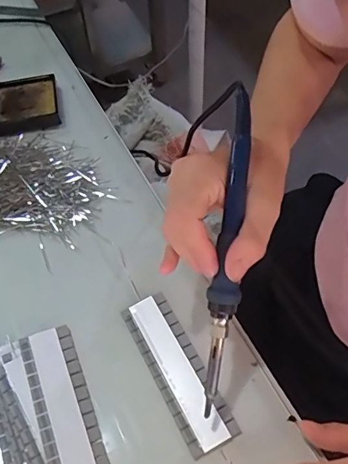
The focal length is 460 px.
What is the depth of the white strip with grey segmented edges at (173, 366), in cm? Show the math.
Edges: (143, 299), (217, 447)
Actual size ≈ 12.8 cm
Size in the image = √((217 − 143)² + (447 − 299)²) = 165 px
Depth = focal length × actual size / size in the image = 460 × 12.8 / 165 = 35.7 cm
